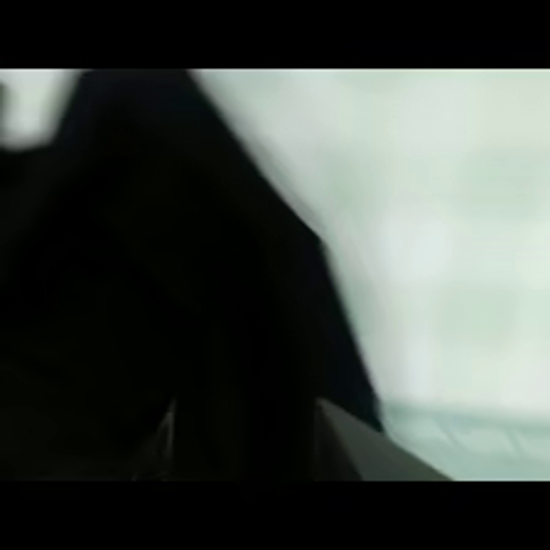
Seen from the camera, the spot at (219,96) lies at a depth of 34.3 cm.
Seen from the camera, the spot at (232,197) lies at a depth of 33.9 cm.
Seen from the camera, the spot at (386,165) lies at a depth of 32.1 cm.
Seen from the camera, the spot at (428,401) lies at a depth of 33.9 cm.
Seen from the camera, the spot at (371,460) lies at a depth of 14.3 cm.
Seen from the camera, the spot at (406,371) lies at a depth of 34.2 cm.
